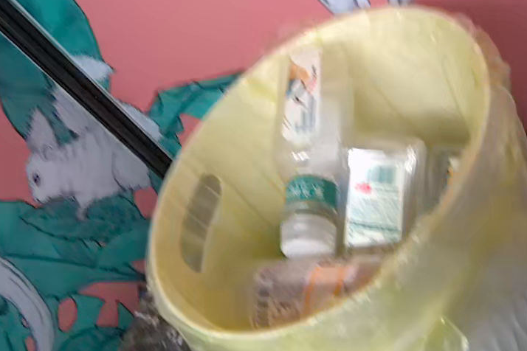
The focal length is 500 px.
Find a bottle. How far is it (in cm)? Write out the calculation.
Pixel: (316, 105)
Edge pixels: (304, 256), (322, 43)
Size in the image = √((322 − 304)² + (256 − 43)²) = 214 px
Actual size ≈ 16.4 cm
Depth = focal length × actual size ÷ size in the image = 500 × 16.4 ÷ 214 = 38.3 cm
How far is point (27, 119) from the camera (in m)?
0.754
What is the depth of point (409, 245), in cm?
23.3
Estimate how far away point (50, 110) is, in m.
0.784
